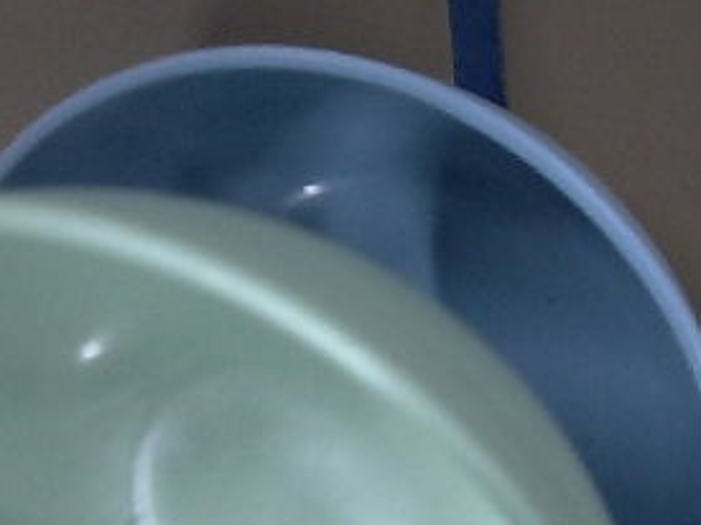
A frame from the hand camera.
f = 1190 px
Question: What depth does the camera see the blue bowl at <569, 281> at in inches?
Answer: 8.4 inches

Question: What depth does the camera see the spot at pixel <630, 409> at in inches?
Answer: 8.5 inches

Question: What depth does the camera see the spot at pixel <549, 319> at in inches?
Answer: 8.6 inches

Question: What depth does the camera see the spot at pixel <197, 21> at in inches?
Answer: 9.2 inches

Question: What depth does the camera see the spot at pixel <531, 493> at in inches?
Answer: 5.1 inches

